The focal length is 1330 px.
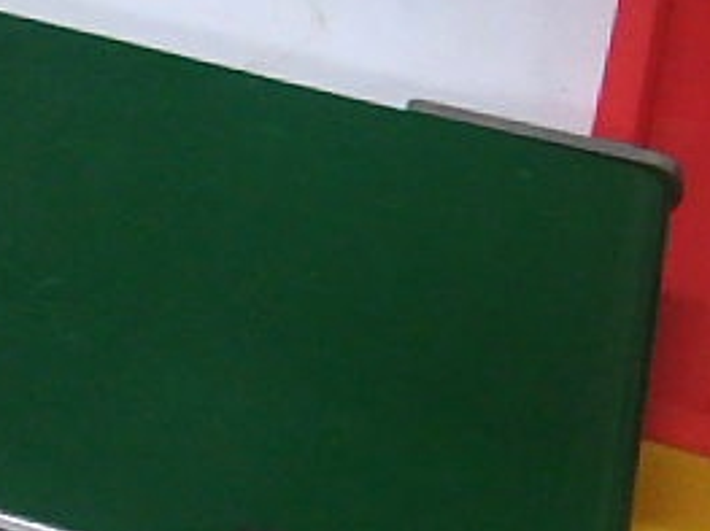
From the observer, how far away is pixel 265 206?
0.358m

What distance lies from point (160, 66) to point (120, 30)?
0.106m

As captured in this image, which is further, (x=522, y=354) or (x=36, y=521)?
(x=522, y=354)

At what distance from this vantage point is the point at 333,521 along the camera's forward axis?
0.313m

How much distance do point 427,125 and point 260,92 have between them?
0.048 m

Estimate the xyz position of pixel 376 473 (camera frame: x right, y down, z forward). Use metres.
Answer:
(0.005, 0.050, 0.320)

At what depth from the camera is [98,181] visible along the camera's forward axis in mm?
355

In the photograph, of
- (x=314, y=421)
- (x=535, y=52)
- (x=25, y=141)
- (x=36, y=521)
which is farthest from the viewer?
(x=535, y=52)

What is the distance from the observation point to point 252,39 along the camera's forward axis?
0.480 meters

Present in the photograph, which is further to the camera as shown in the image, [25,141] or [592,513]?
[25,141]

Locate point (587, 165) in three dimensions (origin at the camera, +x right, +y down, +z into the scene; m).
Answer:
(0.063, -0.027, 0.376)

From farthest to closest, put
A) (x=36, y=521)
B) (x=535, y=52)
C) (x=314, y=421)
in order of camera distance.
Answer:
(x=535, y=52) > (x=314, y=421) > (x=36, y=521)

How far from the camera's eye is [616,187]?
373mm

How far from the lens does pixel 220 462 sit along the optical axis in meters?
0.317

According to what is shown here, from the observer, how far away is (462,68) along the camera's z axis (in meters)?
0.483

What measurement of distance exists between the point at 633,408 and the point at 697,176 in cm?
14.8

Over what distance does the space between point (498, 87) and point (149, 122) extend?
0.157m

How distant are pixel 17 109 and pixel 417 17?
0.181 metres

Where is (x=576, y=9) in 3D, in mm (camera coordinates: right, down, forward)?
(81, -94, 504)

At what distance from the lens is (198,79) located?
1.236 ft

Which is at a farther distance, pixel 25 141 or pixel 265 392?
pixel 25 141

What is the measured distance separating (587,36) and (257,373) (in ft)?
0.742

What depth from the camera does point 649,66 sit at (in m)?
0.460
